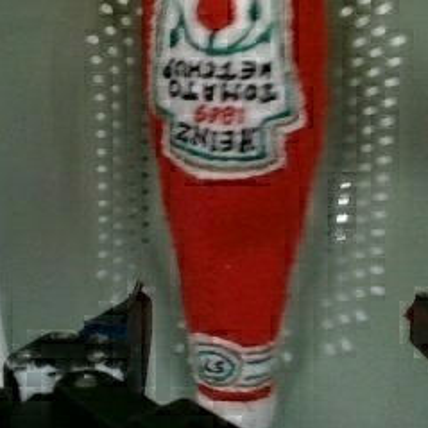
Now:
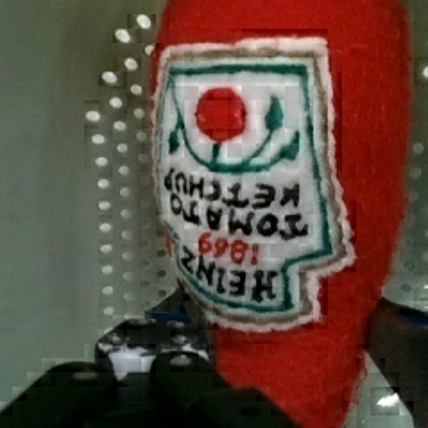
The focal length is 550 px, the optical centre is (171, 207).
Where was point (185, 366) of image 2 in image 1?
on the gripper
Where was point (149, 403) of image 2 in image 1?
on the gripper
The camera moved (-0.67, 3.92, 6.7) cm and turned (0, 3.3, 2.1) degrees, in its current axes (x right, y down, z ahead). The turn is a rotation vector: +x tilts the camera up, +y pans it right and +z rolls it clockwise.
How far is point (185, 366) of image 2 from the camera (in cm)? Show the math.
Same point in image 1: it moves with the camera, so can't triangulate
Depth ≈ 10.8 cm
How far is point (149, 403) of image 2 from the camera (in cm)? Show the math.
Same point in image 1: it moves with the camera, so can't triangulate
Depth ≈ 10.4 cm
